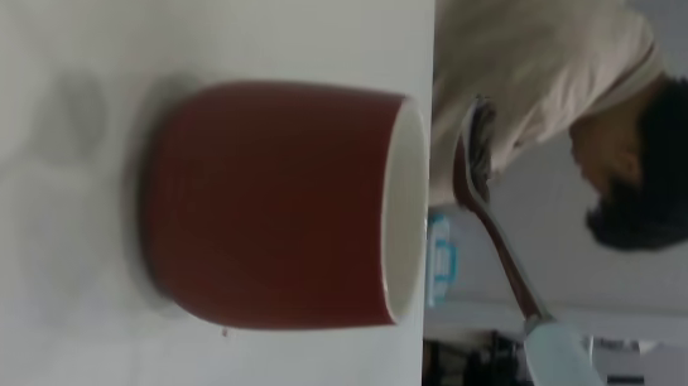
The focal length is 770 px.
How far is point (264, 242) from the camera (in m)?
0.25
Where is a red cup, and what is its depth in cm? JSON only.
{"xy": [282, 207], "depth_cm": 24.4}
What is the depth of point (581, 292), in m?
1.60
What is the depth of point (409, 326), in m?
0.79
